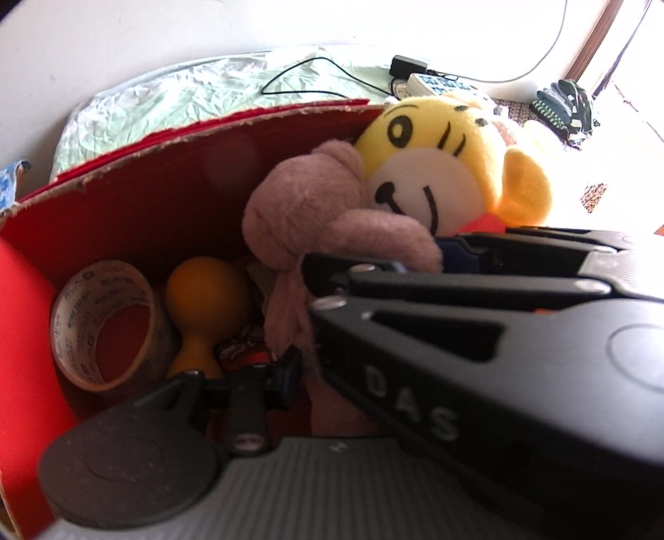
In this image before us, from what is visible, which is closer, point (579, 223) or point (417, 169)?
point (417, 169)

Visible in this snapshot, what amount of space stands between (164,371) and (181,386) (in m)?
0.09

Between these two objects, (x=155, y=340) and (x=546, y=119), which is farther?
(x=546, y=119)

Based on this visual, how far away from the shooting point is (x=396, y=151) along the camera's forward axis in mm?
142

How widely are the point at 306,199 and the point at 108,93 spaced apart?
0.47 meters

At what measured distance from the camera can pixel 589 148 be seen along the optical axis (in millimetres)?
987

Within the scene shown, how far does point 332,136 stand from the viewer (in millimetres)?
169

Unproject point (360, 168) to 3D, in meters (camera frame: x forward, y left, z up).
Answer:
(0.146, -0.009, 0.053)

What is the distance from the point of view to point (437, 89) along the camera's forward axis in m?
0.42

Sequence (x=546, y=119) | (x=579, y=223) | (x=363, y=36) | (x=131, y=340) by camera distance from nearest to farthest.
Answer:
(x=131, y=340) → (x=579, y=223) → (x=363, y=36) → (x=546, y=119)

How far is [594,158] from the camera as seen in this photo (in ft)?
3.10

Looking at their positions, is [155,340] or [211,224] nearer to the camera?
[155,340]

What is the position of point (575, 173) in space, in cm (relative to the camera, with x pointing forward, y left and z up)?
(77.8, -79.0, 34.9)

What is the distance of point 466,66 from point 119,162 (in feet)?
3.02

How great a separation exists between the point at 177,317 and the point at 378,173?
138 millimetres

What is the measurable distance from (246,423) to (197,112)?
39.2cm

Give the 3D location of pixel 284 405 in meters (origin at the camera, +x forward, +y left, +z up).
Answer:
(0.098, 0.020, -0.044)

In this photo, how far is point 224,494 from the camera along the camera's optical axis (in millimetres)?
43

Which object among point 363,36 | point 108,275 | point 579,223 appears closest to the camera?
point 108,275

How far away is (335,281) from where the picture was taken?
112mm

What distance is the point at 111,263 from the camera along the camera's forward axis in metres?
0.15

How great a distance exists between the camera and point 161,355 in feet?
0.49

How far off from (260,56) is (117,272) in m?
0.44
